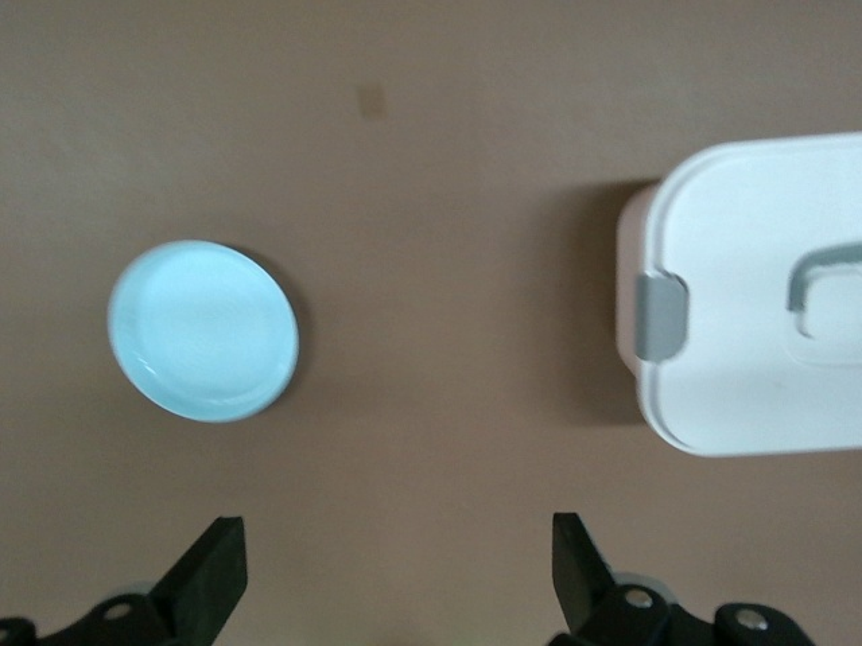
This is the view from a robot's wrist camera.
In image coordinates, is the end effector's position right of the box at (746,303)? Return a boolean. Answer: False
Is the blue plate at (204,331) situated to the left of the gripper? Return a boolean. Answer: True
For the gripper to back away from the blue plate at (204,331), is the correct image-space direction up or down? Answer: Down
If the gripper travels 0.4 metres the way it's pointing, do its fingertips stop short of the point level with the box at (746,303)? Return a boolean. Answer: False
